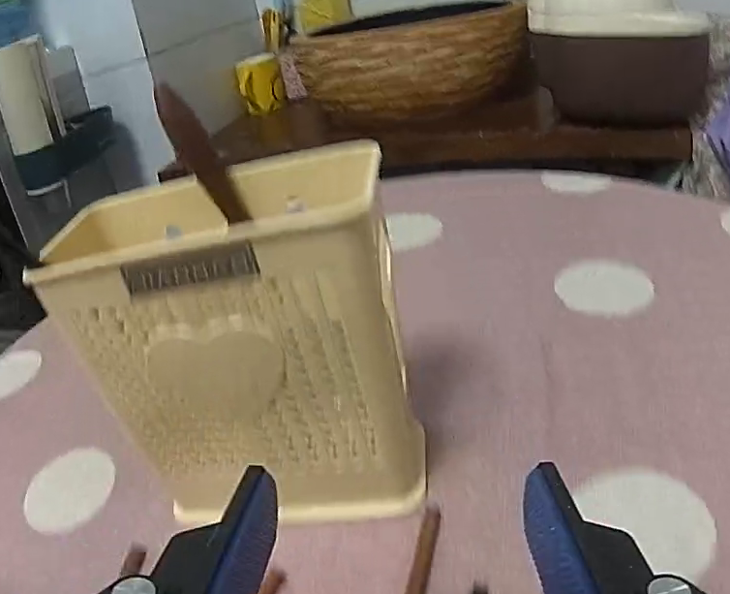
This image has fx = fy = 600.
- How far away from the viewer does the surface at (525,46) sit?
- around 80.0 cm
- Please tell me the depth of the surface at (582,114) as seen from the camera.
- around 68.9 cm
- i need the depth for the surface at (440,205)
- around 55.9 cm
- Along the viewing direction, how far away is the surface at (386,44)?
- around 73.7 cm
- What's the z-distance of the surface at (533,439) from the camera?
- around 29.1 cm
